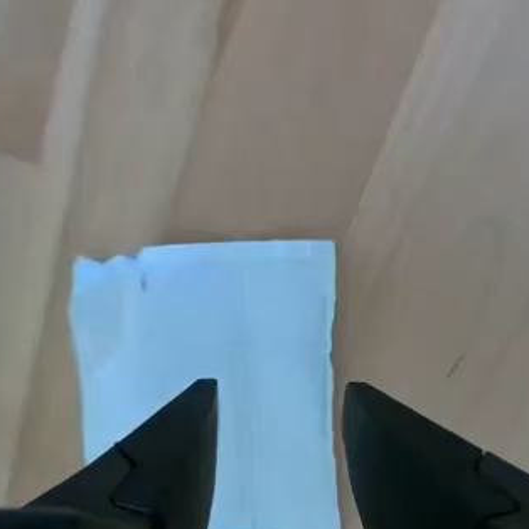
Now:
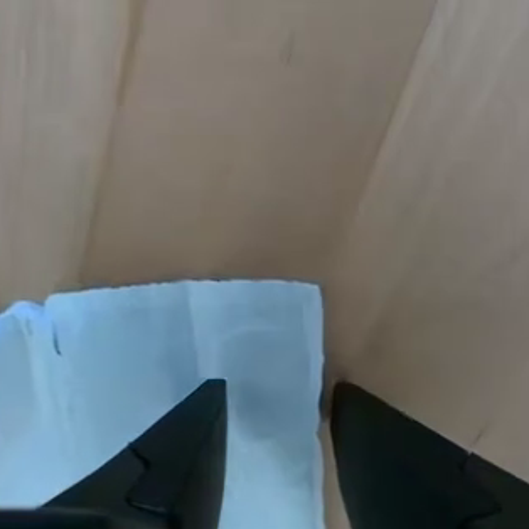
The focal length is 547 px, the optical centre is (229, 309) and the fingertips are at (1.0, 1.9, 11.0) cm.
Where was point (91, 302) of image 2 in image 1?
[171, 255]
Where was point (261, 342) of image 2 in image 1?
[291, 284]
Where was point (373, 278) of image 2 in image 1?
[373, 237]
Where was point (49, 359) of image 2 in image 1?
[136, 297]
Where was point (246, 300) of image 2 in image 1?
[280, 257]
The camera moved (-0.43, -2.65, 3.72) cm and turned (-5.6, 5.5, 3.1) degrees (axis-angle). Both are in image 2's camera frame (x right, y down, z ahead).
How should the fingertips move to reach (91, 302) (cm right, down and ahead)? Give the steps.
In image 1: (171, 255)
Lens distortion: small
Corrected for the turn = (171, 255) rotated by (5.6, -5.5, -3.1) degrees = (112, 204)
Parallax in y = 204 − 302 = -98 px
Pixels from centre = 204 − 309 = -105 px
Depth = (focal length × move down − pixels from centre × move ahead) / parallax = (547 × (-2.65) − (-105) × 3.72) / (-98) = (-1449.55 − (-390.6)) / (-98) = -1058.95 / (-98) = 10.8 cm
Right of the camera = (x − centre x) × depth / focal length = (91 − 229) × 10.8 / 547 = -2.7 cm
Down from the camera = (y − centre y) × depth / focal length = (302 − 309) × 10.8 / 547 = -0.1 cm
From the fingertips = (right, down, depth) − fingertips = (-2.7, -0.1, 10.8) − (1.0, 1.9, 11.0) = (-3.7, -2.0, -0.2) cm
Would closing now pinch that exact spot? no
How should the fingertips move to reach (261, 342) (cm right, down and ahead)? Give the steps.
In image 1: (291, 284)
Lens distortion: small
Corrected for the turn = (291, 284) rotated by (5.6, -5.5, -3.1) degrees = (236, 228)
Parallax in y = 228 − 342 = -114 px
Pixels from centre = 228 − 309 = -81 px
Depth = (focal length × move down − pixels from centre × move ahead) / parallax = (547 × (-2.65) − (-81) × 3.72) / (-114) = (-1449.55 − (-301.32)) / (-114) = -1148.23 / (-114) = 10.1 cm
Right of the camera = (x − centre x) × depth / focal length = (261 − 229) × 10.1 / 547 = 0.6 cm
Down from the camera = (y − centre y) × depth / focal length = (342 − 309) × 10.1 / 547 = 0.6 cm
From the fingertips = (right, down, depth) − fingertips = (0.6, 0.6, 10.1) − (1.0, 1.9, 11.0) = (-0.4, -1.3, -0.9) cm
Would closing now pinch that exact spot? maybe
